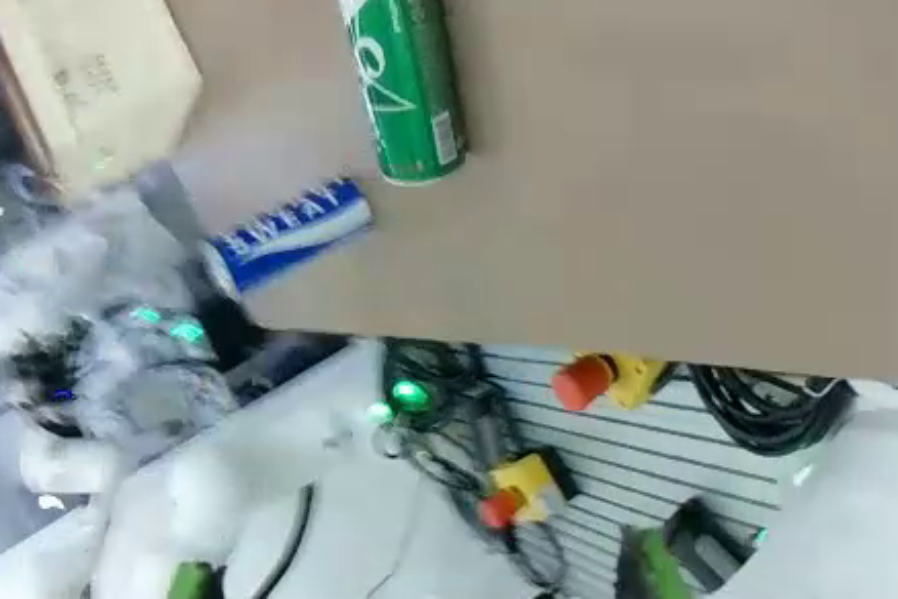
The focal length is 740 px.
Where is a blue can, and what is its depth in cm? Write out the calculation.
Position in the image: (331, 212)
Edges: (213, 272), (364, 197)
Span in the image = √((364 - 213)² + (272 - 197)²) = 169 px
Real span ≈ 13.6 cm
Depth = focal length × real span / span in the image = 740 × 13.6 / 169 = 59.6 cm
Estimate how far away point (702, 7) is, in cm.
24.6
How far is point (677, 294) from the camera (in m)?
0.35
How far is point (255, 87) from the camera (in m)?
0.68
